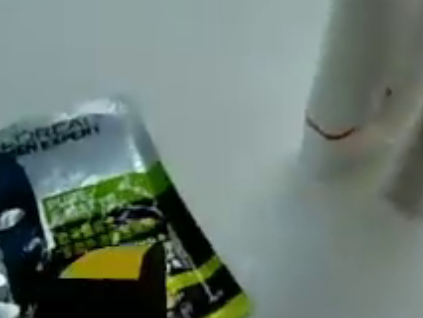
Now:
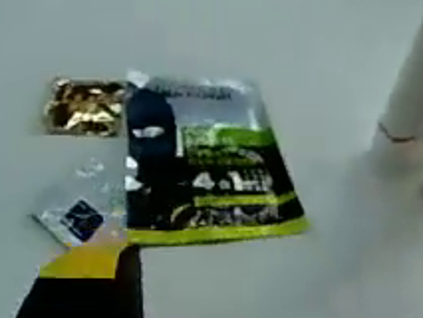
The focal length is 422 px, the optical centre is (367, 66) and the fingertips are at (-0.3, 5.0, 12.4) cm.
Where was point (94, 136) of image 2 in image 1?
out of view
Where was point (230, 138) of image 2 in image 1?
[110, 196]
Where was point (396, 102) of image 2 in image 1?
[325, 85]
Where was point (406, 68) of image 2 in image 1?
[333, 34]
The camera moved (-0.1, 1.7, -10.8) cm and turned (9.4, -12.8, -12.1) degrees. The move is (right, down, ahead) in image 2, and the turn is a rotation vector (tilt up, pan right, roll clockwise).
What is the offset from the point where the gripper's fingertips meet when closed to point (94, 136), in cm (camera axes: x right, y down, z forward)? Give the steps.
Same point in image 1: out of view, so can't triangulate
Depth by eye ≈ 25.2 cm
Right of the camera ≈ -19.5 cm
Down from the camera ≈ 5.0 cm
Offset = (right, down, depth) − fingertips = (-19.5, 5.0, 25.2) − (-0.3, 5.0, 12.4) = (-19.2, 0.0, 12.8) cm
Between the fingers? no
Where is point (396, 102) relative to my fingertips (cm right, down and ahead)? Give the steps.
Same point in image 1: (325, 85)
Lens distortion: small
With the camera's turn undone = (325, 85) rotated by (-9.4, 12.8, 12.1) degrees = (409, 156)
Disparity in y = 156 − 102 = 54 px
Pixels from centre = 156 − 66 = 90 px
Depth = (focal length × move down − pixels from centre × move ahead) / disparity = (422 × 1.7 − 90 × (-10.8)) / 54 = (717.4 − (-972)) / 54 = 1689.4 / 54 = 31.3 cm
Right of the camera = (x − centre x) × depth / focal length = (396 − 367) × 31.3 / 422 = 2.2 cm
Down from the camera = (y − centre y) × depth / focal length = (102 − 66) × 31.3 / 422 = 2.7 cm
Offset = (right, down, depth) − fingertips = (2.2, 2.7, 31.3) − (-0.3, 5.0, 12.4) = (2.5, -2.3, 18.9) cm
Between the fingers? no
